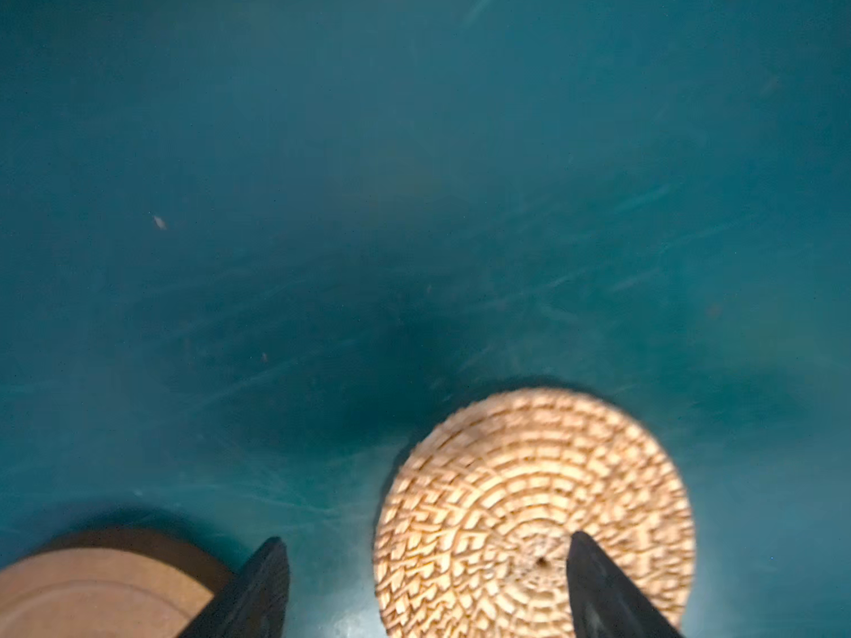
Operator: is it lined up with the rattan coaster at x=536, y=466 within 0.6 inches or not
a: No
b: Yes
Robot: a: No
